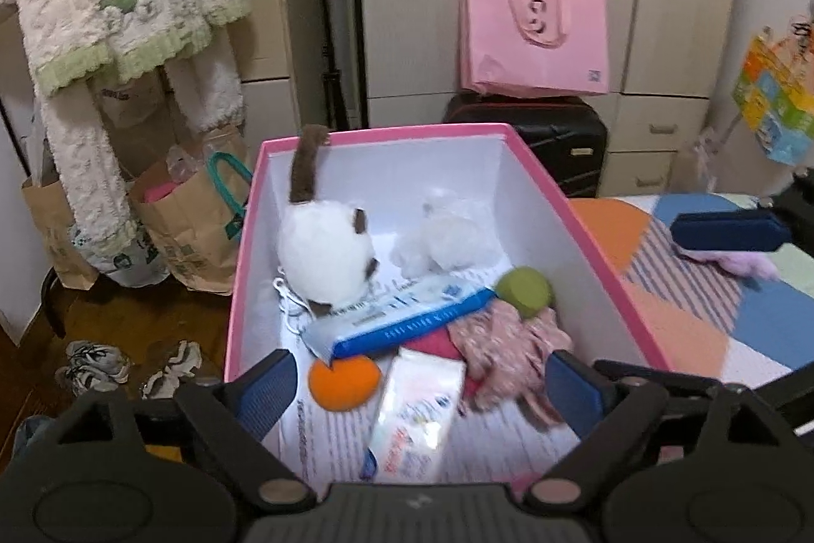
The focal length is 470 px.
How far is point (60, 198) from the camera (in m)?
0.900
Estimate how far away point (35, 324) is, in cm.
102.1
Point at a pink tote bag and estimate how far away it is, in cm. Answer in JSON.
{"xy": [531, 35], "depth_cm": 89.0}
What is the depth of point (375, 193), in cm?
39.6
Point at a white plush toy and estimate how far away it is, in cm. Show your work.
Position in the image: (326, 249)
Opposite edges: (281, 228), (360, 209)
Apparent span = sqrt((360 - 281)**2 + (228 - 209)**2) = 81 px
Actual span ~ 5.9 cm
Depth = focal length * actual span / apparent span = 470 * 5.9 / 81 = 34.2 cm
